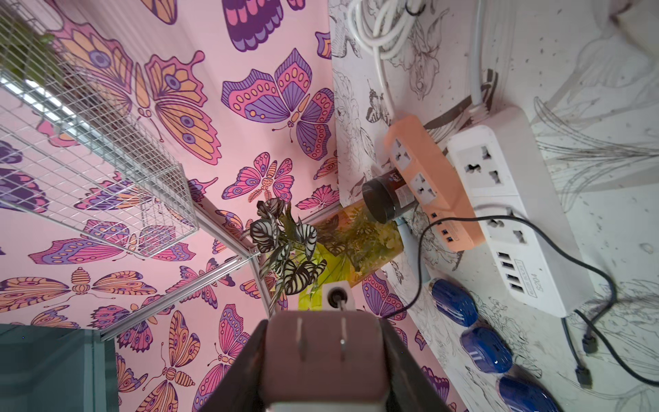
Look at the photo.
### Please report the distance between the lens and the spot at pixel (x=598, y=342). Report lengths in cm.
about 19.9 cm

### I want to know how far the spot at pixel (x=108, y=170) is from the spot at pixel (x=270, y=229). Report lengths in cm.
about 31.5 cm

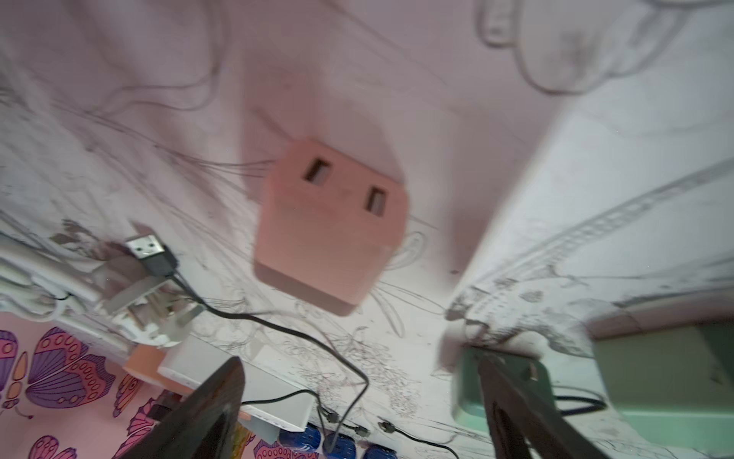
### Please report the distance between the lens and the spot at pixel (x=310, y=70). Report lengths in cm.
about 6.9 cm

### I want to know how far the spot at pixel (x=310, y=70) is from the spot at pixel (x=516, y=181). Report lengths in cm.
about 6.5 cm

